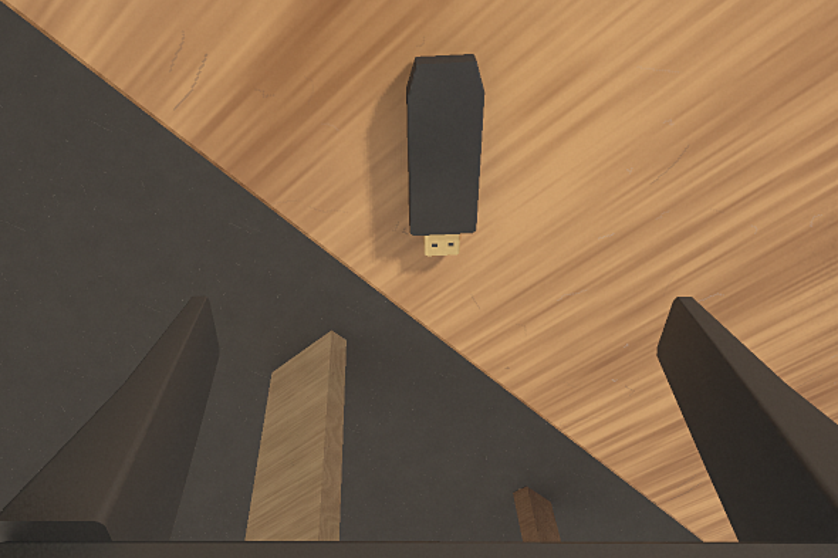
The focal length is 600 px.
Report fingertip-to-plug range. Looks like 3.4 cm.
Report fingertip-to-surface at column 824, row 398 range. Looks like 14.0 cm.
